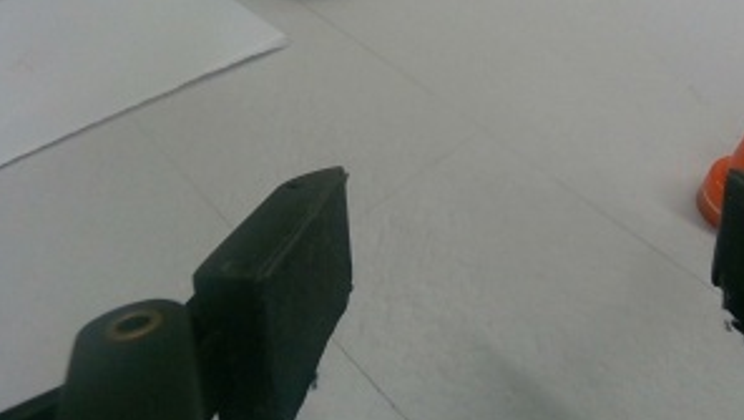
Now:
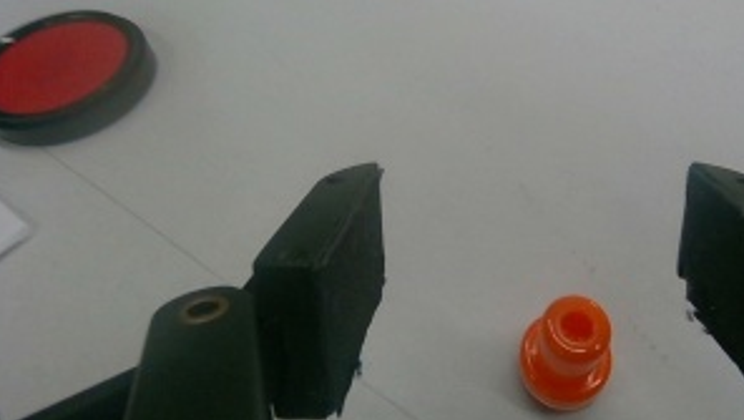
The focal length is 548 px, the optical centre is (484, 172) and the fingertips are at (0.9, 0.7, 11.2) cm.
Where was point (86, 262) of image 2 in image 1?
[332, 70]
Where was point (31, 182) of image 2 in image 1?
[284, 14]
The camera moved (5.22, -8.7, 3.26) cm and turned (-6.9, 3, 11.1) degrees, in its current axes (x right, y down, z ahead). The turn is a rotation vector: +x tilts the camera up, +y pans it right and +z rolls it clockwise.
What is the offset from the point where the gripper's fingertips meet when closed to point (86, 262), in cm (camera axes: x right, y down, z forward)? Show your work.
Match in image 1: (332, 70)
Lens distortion: small
With the camera's turn undone = (332, 70) rotated by (6.9, -3, -11.1) degrees = (272, 34)
Parallax in y = 34 − 262 = -228 px
Pixels from centre = 34 − 172 = -138 px
Depth = (focal length × move down − pixels from centre × move ahead) / parallax = (548 × (-8.7) − (-138) × 3.26) / (-228) = (-4767.6 − (-449.88)) / (-228) = -4317.72 / (-228) = 18.9 cm
Right of the camera ≈ -13.9 cm
Down from the camera ≈ 3.1 cm
Offset = (right, down, depth) − fingertips = (-13.9, 3.1, 18.9) − (0.9, 0.7, 11.2) = (-14.8, 2.4, 7.7) cm
Between the fingers? no
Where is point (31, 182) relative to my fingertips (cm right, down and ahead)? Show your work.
Match in image 1: (284, 14)
Lens distortion: small
With the camera's turn undone = (284, 14) rotated by (6.9, -3, -11.1) degrees = (207, -17)
Parallax in y = -17 − 182 = -199 px
Pixels from centre = -17 − 172 = -189 px
Depth = (focal length × move down − pixels from centre × move ahead) / parallax = (548 × (-8.7) − (-189) × 3.26) / (-199) = (-4767.6 − (-616.14)) / (-199) = -4151.46 / (-199) = 20.9 cm
Right of the camera ≈ -17.5 cm
Down from the camera ≈ 0.4 cm
Offset = (right, down, depth) − fingertips = (-17.5, 0.4, 20.9) − (0.9, 0.7, 11.2) = (-18.4, -0.3, 9.7) cm
Between the fingers? no
